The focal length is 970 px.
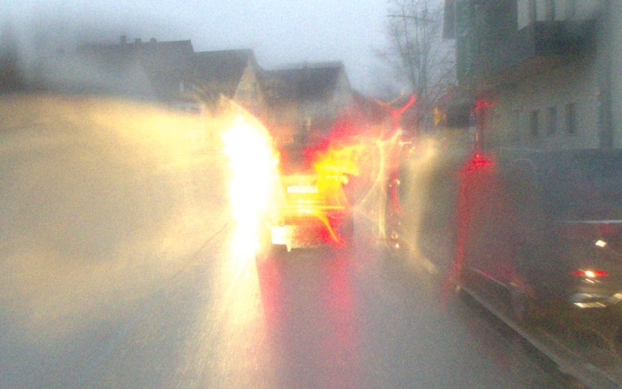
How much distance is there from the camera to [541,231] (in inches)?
306

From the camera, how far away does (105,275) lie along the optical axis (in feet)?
40.4

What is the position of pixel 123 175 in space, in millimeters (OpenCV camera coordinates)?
(-5744, -548, 29754)

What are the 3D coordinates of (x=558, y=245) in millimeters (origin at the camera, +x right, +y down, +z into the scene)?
(1991, 388, 7859)

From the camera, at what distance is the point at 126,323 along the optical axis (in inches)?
349

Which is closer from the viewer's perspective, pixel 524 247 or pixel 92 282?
pixel 524 247

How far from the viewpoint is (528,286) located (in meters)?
8.66

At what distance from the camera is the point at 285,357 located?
7344 millimetres

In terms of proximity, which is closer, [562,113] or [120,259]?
[120,259]

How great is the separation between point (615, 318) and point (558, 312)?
50 centimetres

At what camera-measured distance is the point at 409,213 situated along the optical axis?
19.1m

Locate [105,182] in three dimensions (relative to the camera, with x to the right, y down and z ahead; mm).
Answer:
(-5789, -330, 27305)

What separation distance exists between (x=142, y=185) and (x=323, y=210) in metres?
16.2

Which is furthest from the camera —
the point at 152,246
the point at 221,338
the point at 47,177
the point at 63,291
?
the point at 47,177

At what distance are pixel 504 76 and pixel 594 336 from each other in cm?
2216

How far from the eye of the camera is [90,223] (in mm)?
19865

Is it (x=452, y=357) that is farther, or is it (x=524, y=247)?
(x=524, y=247)

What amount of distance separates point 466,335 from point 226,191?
864 centimetres

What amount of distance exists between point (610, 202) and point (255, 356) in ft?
9.84

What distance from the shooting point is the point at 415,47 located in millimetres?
24316

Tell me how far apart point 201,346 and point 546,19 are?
17.4m

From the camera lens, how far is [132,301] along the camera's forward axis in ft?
32.9

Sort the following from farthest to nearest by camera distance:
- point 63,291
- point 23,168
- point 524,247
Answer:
point 23,168, point 63,291, point 524,247
